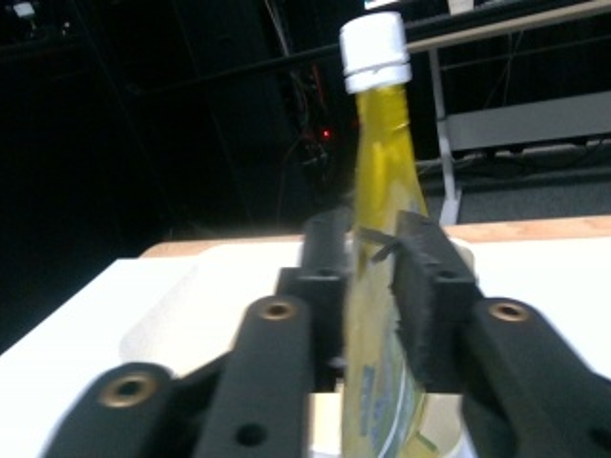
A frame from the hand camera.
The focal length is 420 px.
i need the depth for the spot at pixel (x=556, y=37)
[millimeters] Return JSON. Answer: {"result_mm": 1587}
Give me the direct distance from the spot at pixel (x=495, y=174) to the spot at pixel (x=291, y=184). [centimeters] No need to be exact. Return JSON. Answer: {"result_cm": 98}
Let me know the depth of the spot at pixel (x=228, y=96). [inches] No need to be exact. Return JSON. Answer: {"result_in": 62}
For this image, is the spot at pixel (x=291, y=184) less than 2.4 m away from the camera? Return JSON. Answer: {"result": true}
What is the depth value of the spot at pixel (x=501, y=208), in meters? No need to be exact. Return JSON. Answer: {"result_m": 1.64}
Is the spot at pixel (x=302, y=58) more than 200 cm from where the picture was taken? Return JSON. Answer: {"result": false}
